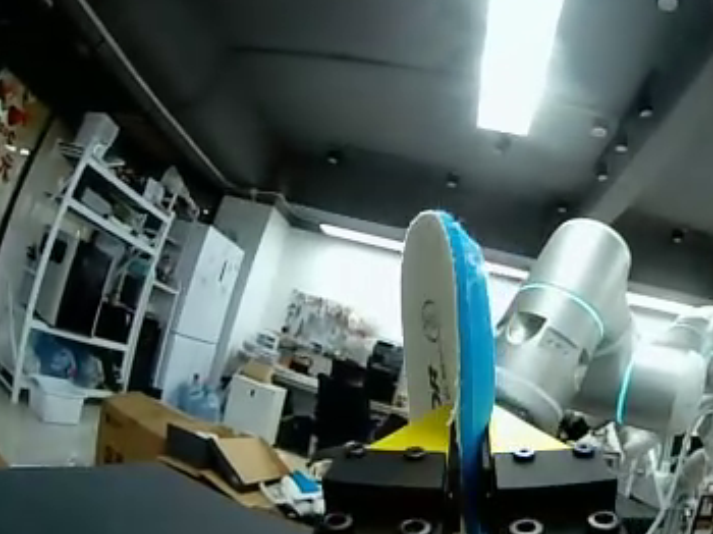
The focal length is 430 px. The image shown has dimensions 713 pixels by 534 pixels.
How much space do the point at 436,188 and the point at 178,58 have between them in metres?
3.179

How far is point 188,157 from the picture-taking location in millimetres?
4497

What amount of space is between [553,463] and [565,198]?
4.747 metres

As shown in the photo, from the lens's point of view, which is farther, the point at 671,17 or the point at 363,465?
the point at 671,17

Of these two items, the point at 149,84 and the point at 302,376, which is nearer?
the point at 149,84

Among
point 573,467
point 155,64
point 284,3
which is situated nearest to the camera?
point 573,467

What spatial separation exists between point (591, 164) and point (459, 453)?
4.146 metres

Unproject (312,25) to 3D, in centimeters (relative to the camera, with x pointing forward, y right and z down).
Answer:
(312.9, -46.4, -193.3)

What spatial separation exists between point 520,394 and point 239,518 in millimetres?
572

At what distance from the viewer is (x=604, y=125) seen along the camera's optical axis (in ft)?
9.626

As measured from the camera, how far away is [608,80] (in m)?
2.515

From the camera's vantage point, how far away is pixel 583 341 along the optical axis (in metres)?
0.335

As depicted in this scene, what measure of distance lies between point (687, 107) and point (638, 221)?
243.0 centimetres

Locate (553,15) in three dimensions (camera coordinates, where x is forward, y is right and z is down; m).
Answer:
(1.378, 0.726, -1.022)

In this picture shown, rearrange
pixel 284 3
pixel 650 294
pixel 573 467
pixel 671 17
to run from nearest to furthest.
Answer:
pixel 573 467, pixel 671 17, pixel 284 3, pixel 650 294

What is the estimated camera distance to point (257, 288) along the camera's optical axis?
16.886 ft

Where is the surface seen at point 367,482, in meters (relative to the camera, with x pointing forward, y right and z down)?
(0.083, 0.000, 0.045)

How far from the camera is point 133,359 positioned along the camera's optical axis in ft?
11.832

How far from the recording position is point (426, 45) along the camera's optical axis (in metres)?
2.959

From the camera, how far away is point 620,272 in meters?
0.378

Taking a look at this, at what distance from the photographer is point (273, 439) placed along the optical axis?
380.9cm

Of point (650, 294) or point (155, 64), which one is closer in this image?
point (155, 64)

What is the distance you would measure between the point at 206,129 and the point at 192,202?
86.7 cm
